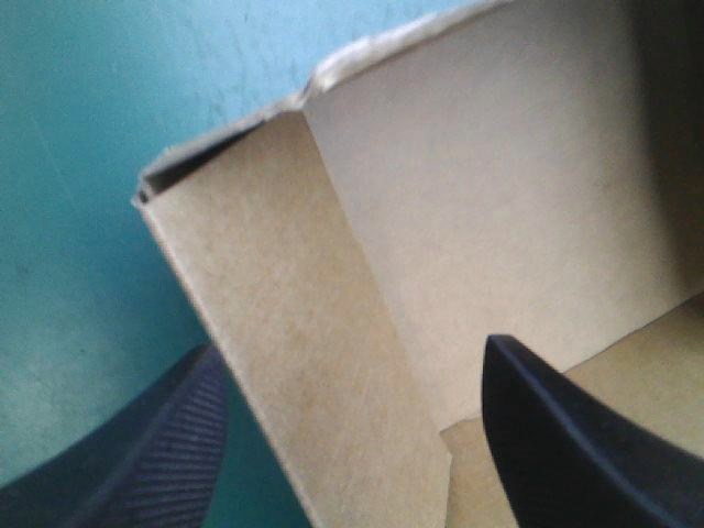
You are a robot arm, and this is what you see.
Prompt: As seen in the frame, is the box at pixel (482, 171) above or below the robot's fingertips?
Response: Above

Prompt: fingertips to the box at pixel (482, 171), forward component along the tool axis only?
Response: 16.0 cm

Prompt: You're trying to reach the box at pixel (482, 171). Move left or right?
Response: Right

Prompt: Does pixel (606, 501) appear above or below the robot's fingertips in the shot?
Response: Below

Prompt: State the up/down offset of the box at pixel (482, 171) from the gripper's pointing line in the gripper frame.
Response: Up 0.8 cm

